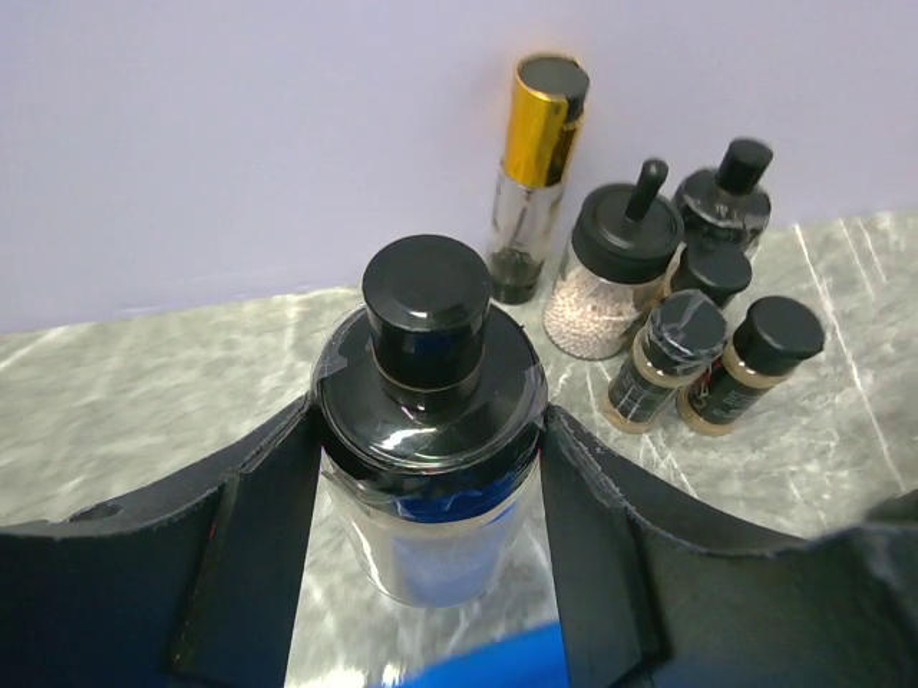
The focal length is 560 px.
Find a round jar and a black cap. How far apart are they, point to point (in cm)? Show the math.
Round jar: pixel (432, 390), depth: about 11.5 cm
Black cap: pixel (779, 336), depth: about 29.2 cm
Offset across the image: about 17.5 cm
Depth offset = 29.2 - 11.5 = 17.7 cm
Straight-line distance = sqrt(offset across the image^2 + depth offset^2) = sqrt(17.5^2 + 17.7^2) = 24.9 cm
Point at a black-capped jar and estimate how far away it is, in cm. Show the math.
Position in the image: (683, 333)
Edges: (635, 337), (685, 384)
Size in the image = sqrt((685 - 635)^2 + (384 - 337)^2) = 69 px
Actual size: about 3.7 cm
Distance from the camera = focal length * actual size / size in the image = 560 * 3.7 / 69 = 30.0 cm
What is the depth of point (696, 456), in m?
0.367
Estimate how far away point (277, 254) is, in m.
0.386
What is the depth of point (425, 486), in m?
0.120
